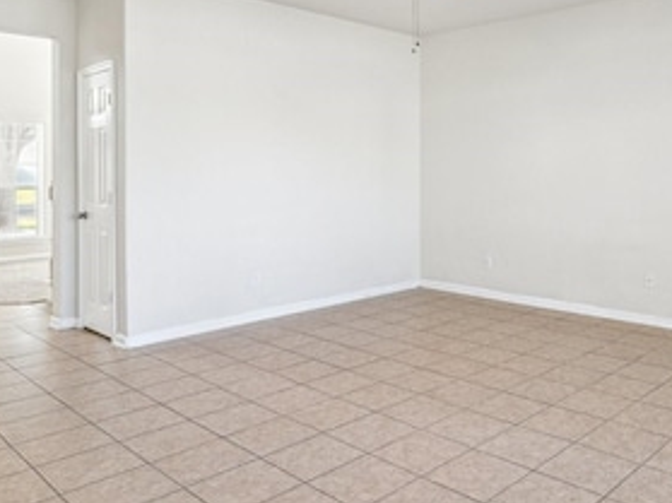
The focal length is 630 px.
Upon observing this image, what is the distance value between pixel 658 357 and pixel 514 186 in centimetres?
235

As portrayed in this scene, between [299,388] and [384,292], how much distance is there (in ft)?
9.37

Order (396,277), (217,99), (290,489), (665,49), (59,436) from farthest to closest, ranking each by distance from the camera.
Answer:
(396,277) → (217,99) → (665,49) → (59,436) → (290,489)

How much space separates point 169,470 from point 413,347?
2.13 meters

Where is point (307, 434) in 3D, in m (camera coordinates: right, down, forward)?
(-0.09, 0.91, 3.45)

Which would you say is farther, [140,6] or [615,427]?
[140,6]

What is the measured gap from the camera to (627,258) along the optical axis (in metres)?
5.11

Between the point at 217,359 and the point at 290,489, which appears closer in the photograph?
the point at 290,489

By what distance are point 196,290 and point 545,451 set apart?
134 inches

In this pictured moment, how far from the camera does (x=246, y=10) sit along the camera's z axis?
218 inches

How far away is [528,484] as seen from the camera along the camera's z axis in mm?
2721

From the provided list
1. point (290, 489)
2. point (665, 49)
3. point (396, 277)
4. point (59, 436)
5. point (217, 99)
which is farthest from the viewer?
point (396, 277)

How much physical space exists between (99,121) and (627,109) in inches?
172

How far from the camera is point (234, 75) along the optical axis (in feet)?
18.3

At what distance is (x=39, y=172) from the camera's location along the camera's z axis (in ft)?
34.6

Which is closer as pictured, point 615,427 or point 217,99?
point 615,427

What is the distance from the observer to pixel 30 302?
24.1 feet

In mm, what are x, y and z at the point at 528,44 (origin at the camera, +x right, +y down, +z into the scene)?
(1883, -2017, 5678)

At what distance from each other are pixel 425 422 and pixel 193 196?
9.68ft

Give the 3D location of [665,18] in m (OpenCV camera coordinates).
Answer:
(2.71, -1.91, 4.55)

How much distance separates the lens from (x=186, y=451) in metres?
3.38

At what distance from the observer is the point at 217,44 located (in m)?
5.45

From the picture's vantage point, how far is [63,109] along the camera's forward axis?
588 centimetres
